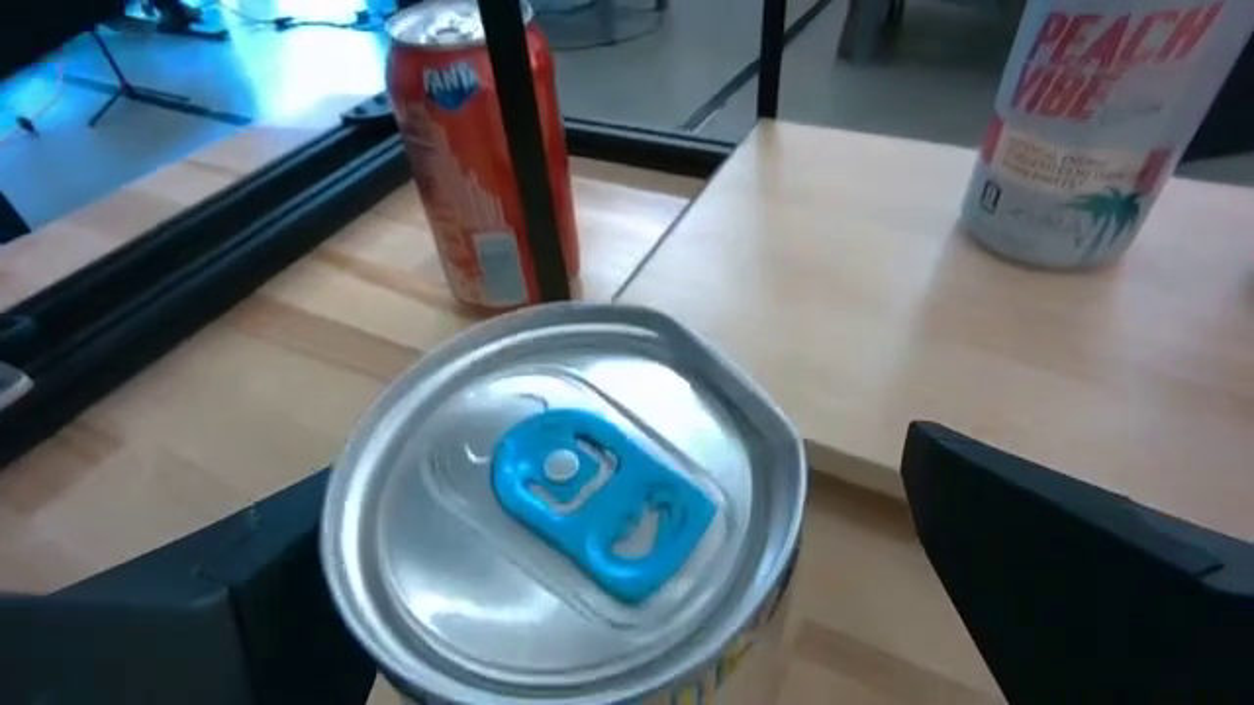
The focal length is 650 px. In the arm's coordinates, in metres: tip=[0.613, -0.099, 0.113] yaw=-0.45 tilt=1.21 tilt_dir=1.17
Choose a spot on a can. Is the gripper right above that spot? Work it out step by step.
Can: at (569, 486)
Going straight down, the gripper lands at: (689, 456)
Offset right in the picture: about -0.014 m
Offset up in the picture: about -0.024 m
Picture right, in the arm's axes = (cos(yaw), sin(yaw)) = (cos(-0.45), sin(-0.45)) = (0.900, -0.435)
Picture up, in the arm's axes = (-sin(yaw), cos(yaw)) = (0.435, 0.900)
Move = offset right * picture right + offset up * picture up = -0.014 * (0.900, -0.435) + (-0.024) * (0.435, 0.900) = (-0.023, -0.016) m
Goal = tip + move = (0.613, -0.099) + (-0.023, -0.016) = (0.590, -0.115) m
Distance to move = sqrt((-0.023)^2 + (-0.016)^2) = 0.028 m
Lined up (within 0.02 m)? 0.028 >= 0.02, so no
